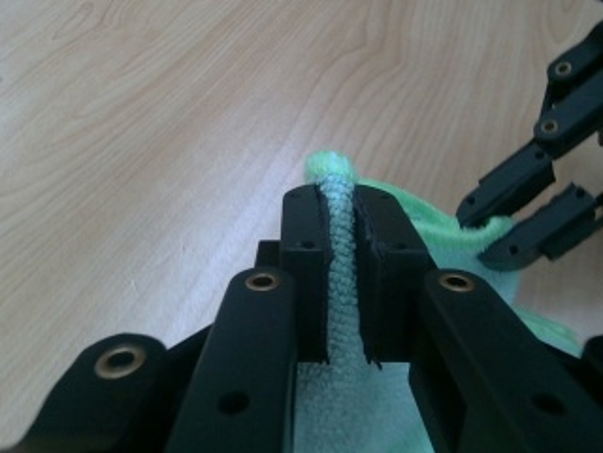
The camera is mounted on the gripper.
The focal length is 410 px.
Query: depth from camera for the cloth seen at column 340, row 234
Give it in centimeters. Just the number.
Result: 10.8
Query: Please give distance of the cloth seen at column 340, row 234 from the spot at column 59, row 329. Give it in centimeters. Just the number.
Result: 13.1
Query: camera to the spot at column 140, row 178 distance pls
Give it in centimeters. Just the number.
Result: 20.2
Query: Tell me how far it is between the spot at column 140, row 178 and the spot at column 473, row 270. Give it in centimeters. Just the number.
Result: 15.7
